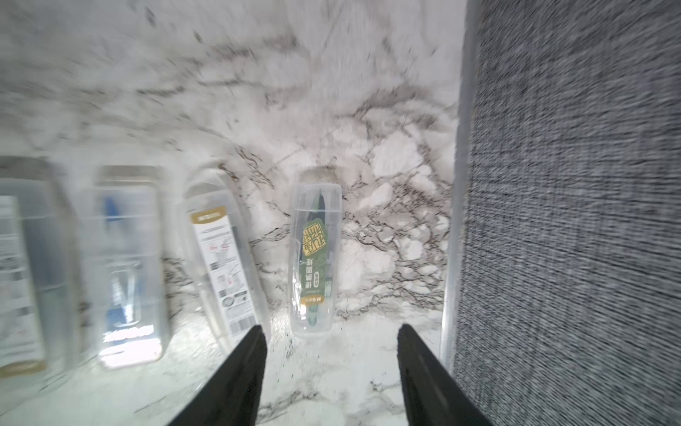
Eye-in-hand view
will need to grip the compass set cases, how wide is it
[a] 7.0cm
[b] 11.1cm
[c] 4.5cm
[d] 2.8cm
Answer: [c]
